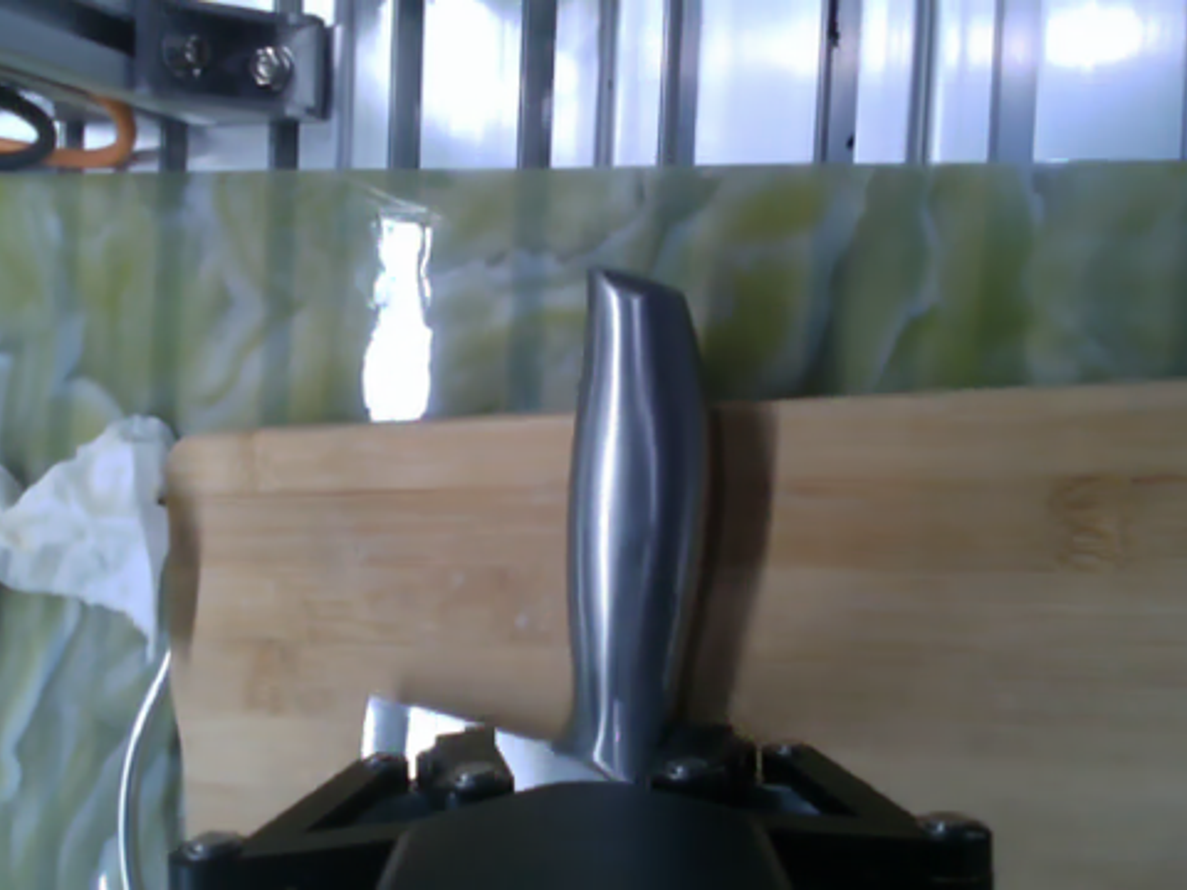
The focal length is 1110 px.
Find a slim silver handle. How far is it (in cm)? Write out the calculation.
Location: (639, 446)
Endpoints: (570, 521), (700, 532)
Size in pixels = √((700 − 570)² + (532 − 521)²) = 130 px
Real size ≈ 2.9 cm
Depth = focal length × real size / size in pixels = 1110 × 2.9 / 130 = 24.8 cm
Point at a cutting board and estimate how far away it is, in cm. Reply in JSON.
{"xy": [1047, 579], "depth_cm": 23.8}
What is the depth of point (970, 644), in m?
0.24
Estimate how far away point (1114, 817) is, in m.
0.23
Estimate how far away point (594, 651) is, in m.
0.22
